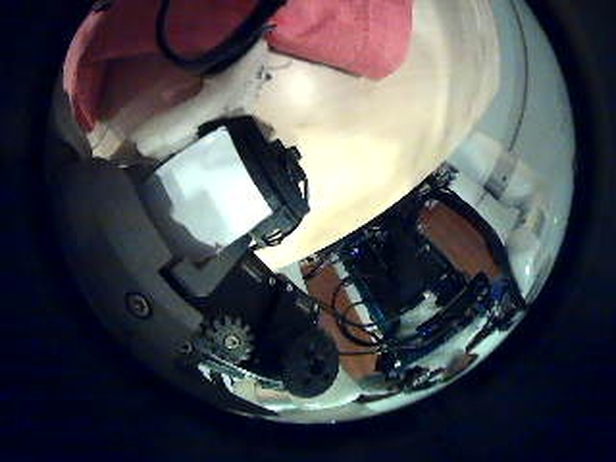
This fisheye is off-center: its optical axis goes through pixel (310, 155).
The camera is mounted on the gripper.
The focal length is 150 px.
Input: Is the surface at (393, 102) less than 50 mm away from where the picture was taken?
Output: no
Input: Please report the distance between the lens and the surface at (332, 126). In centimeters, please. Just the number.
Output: 8.0
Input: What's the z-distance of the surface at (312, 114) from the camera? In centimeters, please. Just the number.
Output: 7.3
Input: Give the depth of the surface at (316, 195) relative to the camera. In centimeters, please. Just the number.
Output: 10.5
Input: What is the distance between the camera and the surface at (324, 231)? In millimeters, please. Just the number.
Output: 139
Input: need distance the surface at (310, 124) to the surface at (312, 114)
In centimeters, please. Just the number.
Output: 0.5
